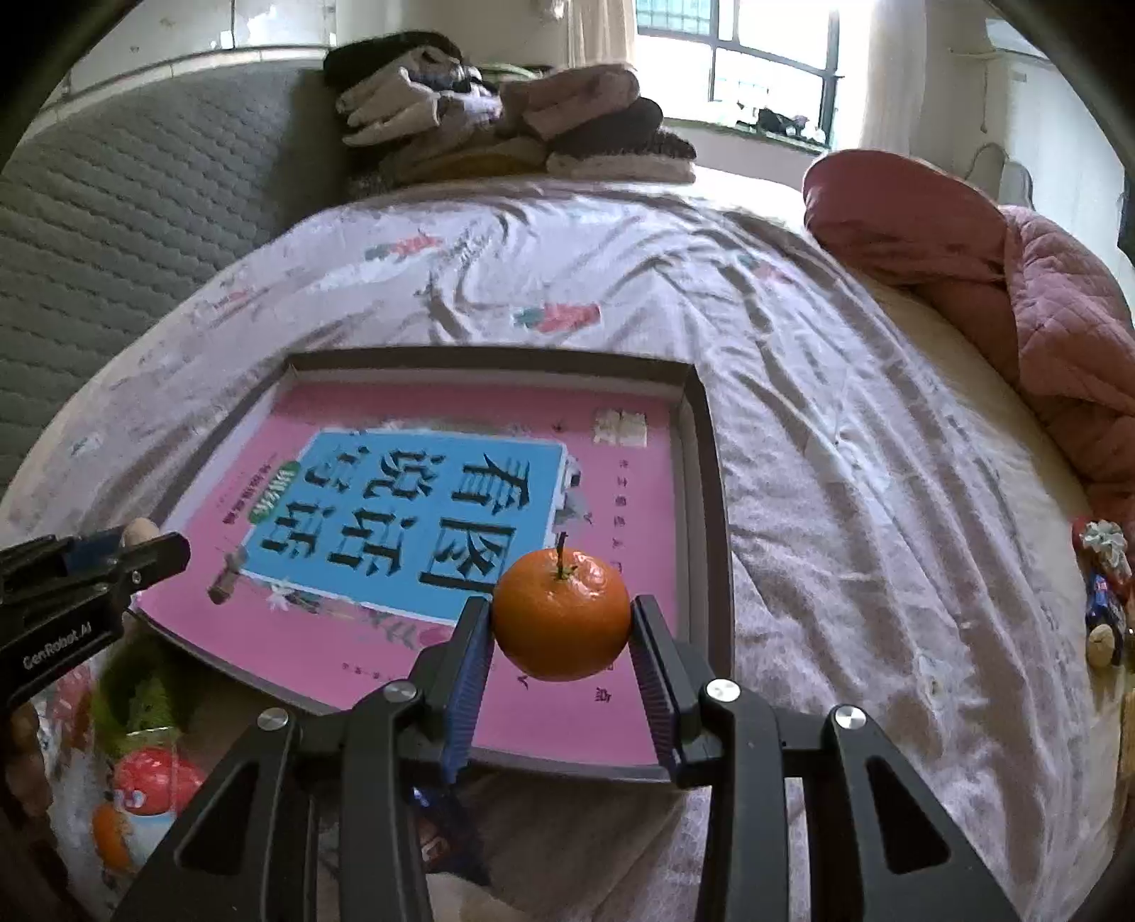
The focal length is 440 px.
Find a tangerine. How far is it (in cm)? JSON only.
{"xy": [562, 615], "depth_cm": 10.5}
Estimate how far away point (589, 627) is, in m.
0.104
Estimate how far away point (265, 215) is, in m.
0.690
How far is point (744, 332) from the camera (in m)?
0.328
